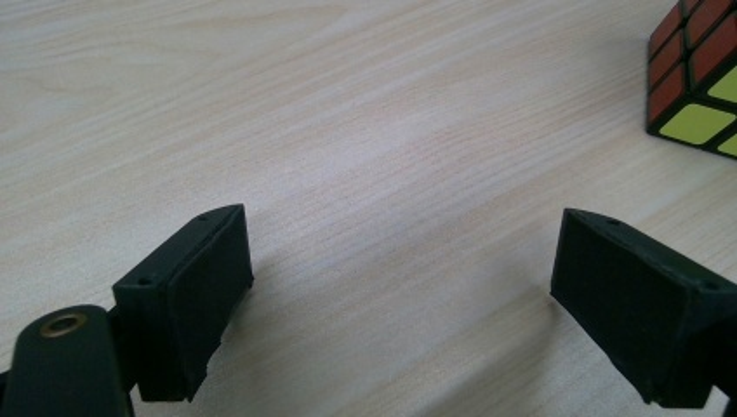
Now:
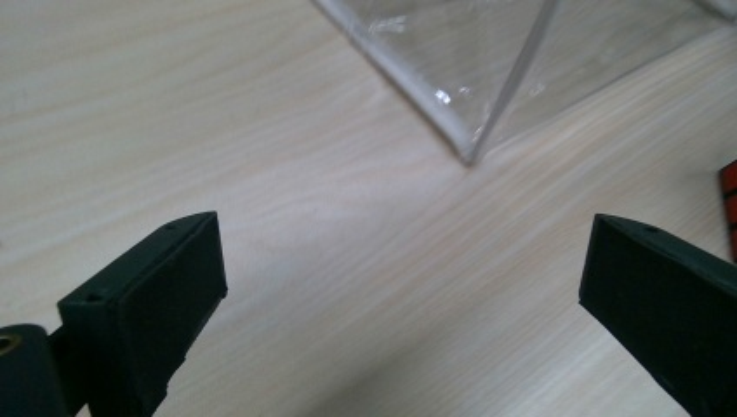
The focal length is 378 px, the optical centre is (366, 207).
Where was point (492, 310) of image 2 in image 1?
[305, 162]
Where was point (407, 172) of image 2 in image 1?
[247, 24]
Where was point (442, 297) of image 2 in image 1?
[243, 146]
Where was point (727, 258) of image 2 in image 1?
[641, 125]
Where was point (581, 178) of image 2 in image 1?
[467, 37]
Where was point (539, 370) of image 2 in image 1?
[346, 230]
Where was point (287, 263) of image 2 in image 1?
[63, 103]
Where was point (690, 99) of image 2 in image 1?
out of view
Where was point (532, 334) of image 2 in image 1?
[349, 190]
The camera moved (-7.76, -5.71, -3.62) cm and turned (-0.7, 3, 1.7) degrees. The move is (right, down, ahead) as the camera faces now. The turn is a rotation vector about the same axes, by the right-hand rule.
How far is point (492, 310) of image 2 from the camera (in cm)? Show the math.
Same point in image 1: (305, 162)
Lens distortion: small
Corrected for the turn = (305, 162) rotated by (0.7, -3, -1.7) degrees = (283, 159)
Disparity in x = 283 − 492 = -209 px
Pixels from centre = 283 − 366 = -83 px
Depth = (focal length × move right − pixels from centre × move ahead) / disparity = (378 × (-7.76) − (-83) × (-3.62)) / (-209) = (-2933.28 − 300.46) / (-209) = -3233.74 / (-209) = 15.5 cm
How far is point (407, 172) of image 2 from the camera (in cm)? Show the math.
Same point in image 1: (247, 24)
Lens distortion: small
Corrected for the turn = (247, 24) rotated by (0.7, -3, -1.7) degrees = (218, 19)
Disparity in x = 218 − 407 = -189 px
Pixels from centre = 218 − 366 = -148 px
Depth = (focal length × move right − pixels from centre × move ahead) / disparity = (378 × (-7.76) − (-148) × (-3.62)) / (-189) = (-2933.28 − 535.76) / (-189) = -3469.04 / (-189) = 18.4 cm
